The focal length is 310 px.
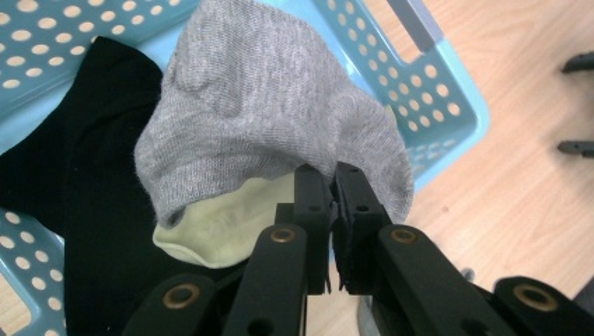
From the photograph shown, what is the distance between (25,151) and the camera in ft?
0.642

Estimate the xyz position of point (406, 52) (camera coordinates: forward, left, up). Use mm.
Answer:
(280, -101, 107)

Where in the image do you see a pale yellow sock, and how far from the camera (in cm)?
(224,227), 22.2 cm

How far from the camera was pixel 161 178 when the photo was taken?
0.106 metres

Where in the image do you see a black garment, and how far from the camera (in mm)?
(84, 195), 204 mm

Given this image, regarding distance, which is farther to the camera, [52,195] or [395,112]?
[395,112]

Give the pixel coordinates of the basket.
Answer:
(441,98)

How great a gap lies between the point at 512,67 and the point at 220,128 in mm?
327

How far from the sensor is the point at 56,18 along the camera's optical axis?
18.1cm

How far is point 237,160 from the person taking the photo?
0.352 feet

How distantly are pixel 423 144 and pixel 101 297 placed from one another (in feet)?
0.826

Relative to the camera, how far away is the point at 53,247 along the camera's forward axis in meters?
0.204

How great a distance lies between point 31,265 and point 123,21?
0.167m

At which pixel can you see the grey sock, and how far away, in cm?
(266, 105), 10.5 cm

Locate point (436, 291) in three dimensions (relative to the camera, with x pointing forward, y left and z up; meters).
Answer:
(0.054, -0.025, -0.022)

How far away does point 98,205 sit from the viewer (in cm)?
20.7

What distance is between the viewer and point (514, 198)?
11.50 inches

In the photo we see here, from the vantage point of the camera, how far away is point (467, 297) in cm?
5.2

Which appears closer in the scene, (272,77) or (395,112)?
(272,77)

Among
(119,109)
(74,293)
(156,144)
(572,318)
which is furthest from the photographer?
(119,109)

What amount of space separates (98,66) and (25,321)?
179 mm
